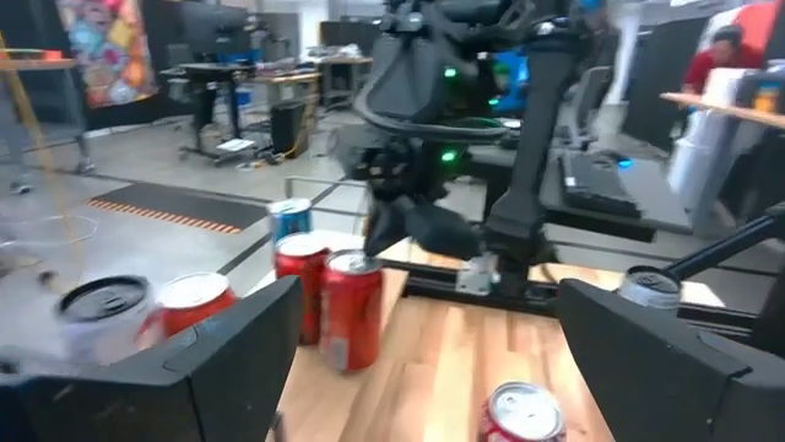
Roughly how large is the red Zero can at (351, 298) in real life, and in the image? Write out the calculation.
True size ≈ 13.3 cm
Edge pixels: (349, 370), (354, 250)
Size in pixels = √((354 - 349)² + (370 - 250)²) = 120 px
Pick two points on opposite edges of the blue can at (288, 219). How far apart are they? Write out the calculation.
True size ≈ 4.9 cm
Edge pixels: (271, 223), (311, 215)
Size in pixels = √((311 - 271)² + (223 - 215)²) = 41 px
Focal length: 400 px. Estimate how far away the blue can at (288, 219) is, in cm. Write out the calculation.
Distance = focal length × true size / size in pixels = 400 × 4.9 / 41 = 47.8 cm
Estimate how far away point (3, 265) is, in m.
2.18
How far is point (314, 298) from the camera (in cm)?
43.6
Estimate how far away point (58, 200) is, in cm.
304.5
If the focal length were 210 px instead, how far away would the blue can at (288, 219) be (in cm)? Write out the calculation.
Distance = focal length × true size / size in pixels = 210 × 4.9 / 41 = 25.1 cm
